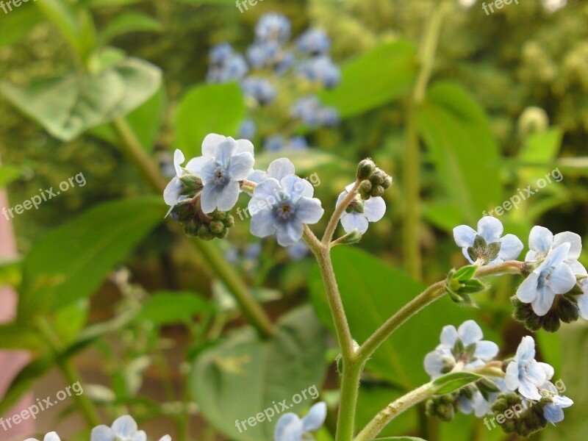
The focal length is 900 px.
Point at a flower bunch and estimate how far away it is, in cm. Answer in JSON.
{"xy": [274, 70], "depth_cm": 24.7}
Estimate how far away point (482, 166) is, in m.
0.201
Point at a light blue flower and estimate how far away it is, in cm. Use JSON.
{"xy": [223, 171], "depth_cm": 9.9}
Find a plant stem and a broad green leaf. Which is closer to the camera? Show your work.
Plant stem: at (201, 245), depth: about 18.0 cm
Broad green leaf: at (378, 306), depth: about 14.9 cm
Compare the depths: 14.9 < 18.0
Answer: broad green leaf
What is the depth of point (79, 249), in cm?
17.7
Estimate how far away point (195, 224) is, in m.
0.102
